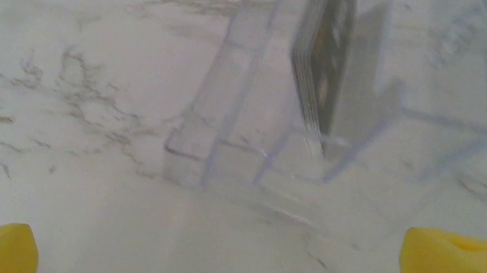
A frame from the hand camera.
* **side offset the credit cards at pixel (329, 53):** 3.9 cm to the right.
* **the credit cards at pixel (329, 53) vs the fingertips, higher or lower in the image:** Higher.
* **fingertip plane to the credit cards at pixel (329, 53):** 5.8 cm.
